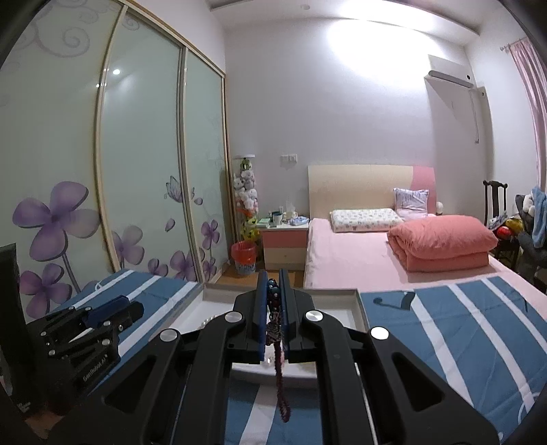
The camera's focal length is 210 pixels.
Q1. How much depth separates the spot at pixel [415, 243] from the spot at pixel [232, 275]? [metres] Answer in a sentence.
A1. That's about 1.17 m.

Q2. Is it the spot at pixel [150, 283] or the spot at pixel [199, 174] that's closer to the camera? Answer in a sentence.
A2. The spot at pixel [150, 283] is closest.

Q3. Estimate depth: the spot at pixel [139, 191]. [metres] Tell me briefly.
A3. Roughly 1.10 m from the viewpoint.

Q4. Range to the spot at pixel [294, 274]? [metres] Answer in a sentence.
A4. The spot at pixel [294, 274] sits about 2.01 m away.

Q5. At what distance from the camera does the spot at pixel [222, 63] appear? [metres] Answer in a sentence.
A5. It's about 1.98 m away.

